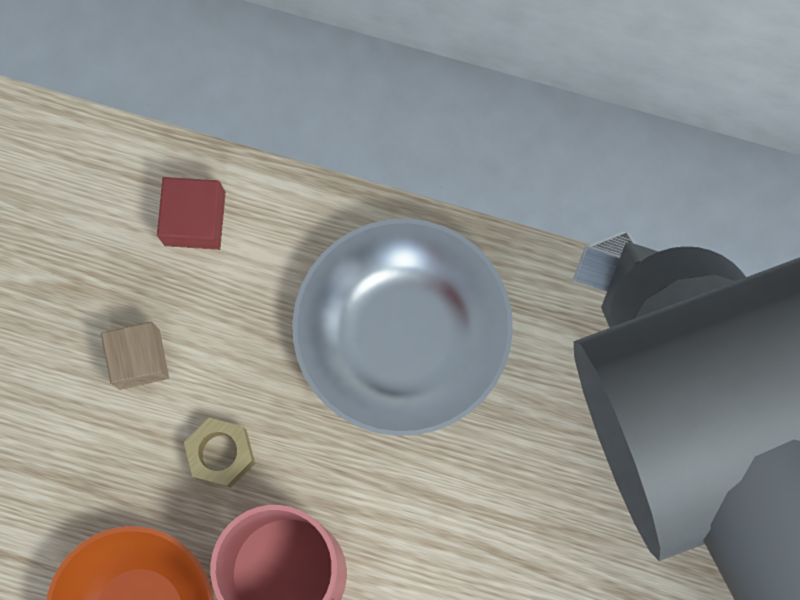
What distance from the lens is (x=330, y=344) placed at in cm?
118.6

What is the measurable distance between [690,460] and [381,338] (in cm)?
51.3

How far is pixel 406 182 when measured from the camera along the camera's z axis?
6.715ft

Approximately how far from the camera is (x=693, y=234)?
6.643 feet

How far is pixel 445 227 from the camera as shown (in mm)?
1174

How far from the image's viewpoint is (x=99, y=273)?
121.0 cm

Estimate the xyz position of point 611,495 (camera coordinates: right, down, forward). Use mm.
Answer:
(133, 123, 1172)

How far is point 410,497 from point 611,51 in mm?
832

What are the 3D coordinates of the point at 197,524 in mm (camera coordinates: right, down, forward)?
(-128, 142, 1179)

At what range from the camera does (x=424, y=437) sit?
46.59 inches

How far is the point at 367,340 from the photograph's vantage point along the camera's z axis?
119.2 cm

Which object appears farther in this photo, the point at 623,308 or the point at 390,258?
the point at 390,258

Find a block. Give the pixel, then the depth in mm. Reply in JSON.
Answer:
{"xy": [191, 213], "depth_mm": 1180}

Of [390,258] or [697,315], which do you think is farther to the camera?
[390,258]

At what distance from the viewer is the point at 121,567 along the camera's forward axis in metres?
1.168

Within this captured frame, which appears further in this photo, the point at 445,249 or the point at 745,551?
the point at 445,249

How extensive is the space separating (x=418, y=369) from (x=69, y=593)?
0.259 m

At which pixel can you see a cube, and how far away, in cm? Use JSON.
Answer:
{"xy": [134, 355], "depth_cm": 116.6}

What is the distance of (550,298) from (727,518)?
19.75 inches
